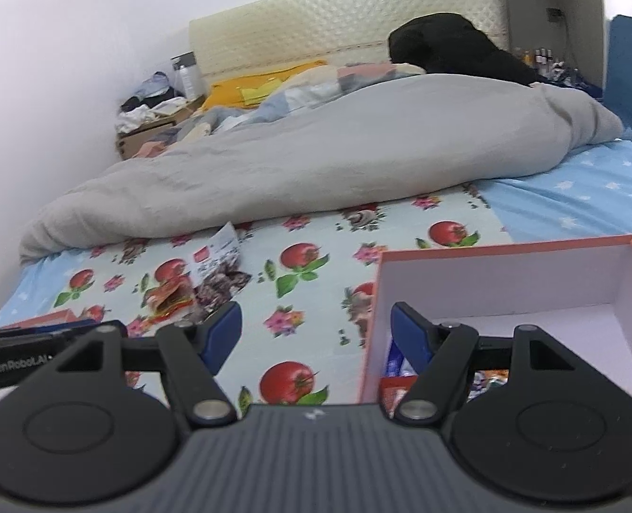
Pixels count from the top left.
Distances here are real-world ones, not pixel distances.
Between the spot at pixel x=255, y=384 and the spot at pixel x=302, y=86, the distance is 90.5 centimeters.
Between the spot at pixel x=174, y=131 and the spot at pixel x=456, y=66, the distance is 110.9 centimeters.
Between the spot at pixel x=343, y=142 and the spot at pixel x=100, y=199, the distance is 61.0 centimeters.
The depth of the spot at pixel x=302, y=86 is 100.4 centimeters.
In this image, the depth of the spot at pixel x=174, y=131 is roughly 130.2 centimeters.
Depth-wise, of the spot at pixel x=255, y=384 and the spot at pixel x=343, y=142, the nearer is the spot at pixel x=255, y=384.
